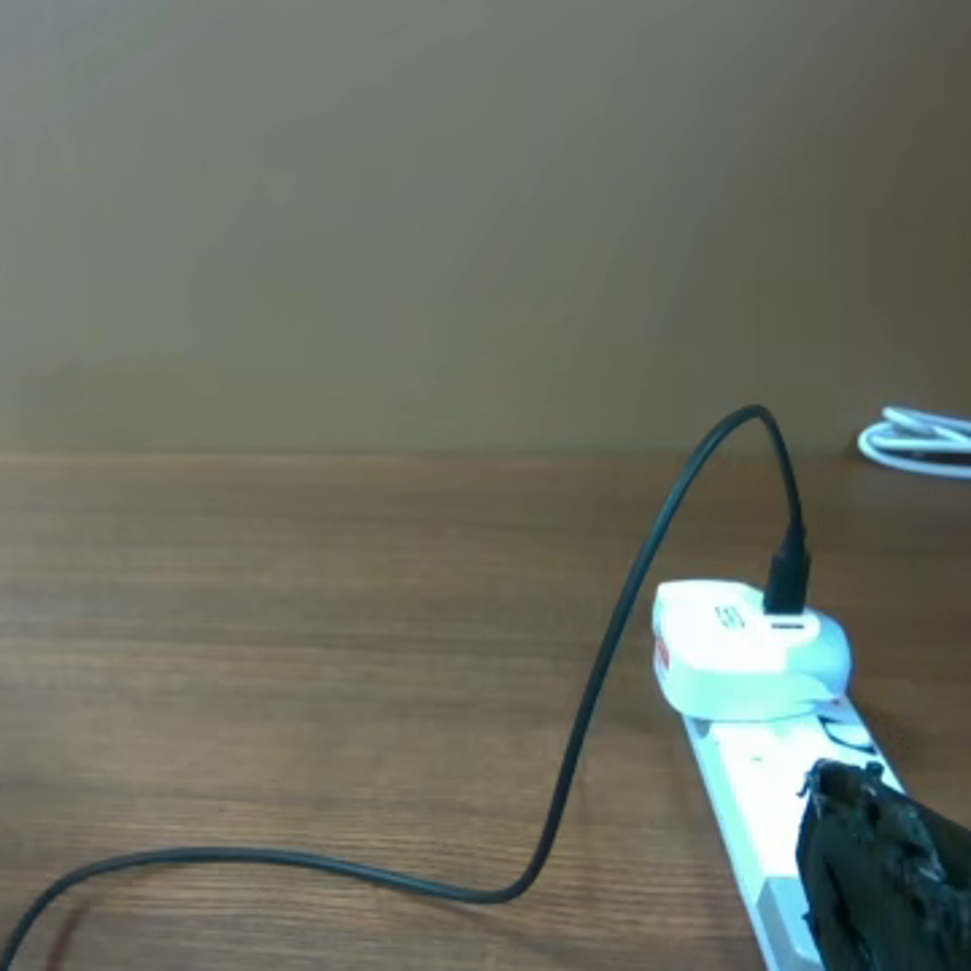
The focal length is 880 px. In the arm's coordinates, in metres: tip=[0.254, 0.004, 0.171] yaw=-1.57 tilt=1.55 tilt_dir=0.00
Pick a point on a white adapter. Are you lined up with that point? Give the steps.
White adapter: at (753, 670)
Spot straight below the gripper: below the image
Gap right in the image ≈ 0.136 m
Gap up in the image ≈ 0.196 m
Image right, in the arm's axes = (cos(yaw), sin(yaw)) = (cos(-1.57), sin(-1.57)) = (0.001, -1.000)
Image up, in the arm's axes = (-sin(yaw), cos(yaw)) = (1.000, 0.001)
Move = gap right × image right + gap up × image up = 0.136 × (0.001, -1.000) + 0.196 × (1.000, 0.001) = (0.196, -0.136) m
Target = tip + move = (0.254, 0.004) + (0.196, -0.136) = (0.450, -0.132) m
Length of the move = √(0.196² + (-0.136)²) = 0.239 m
Lined up (within 0.02 m)? 0.239 ≥ 0.02, so no
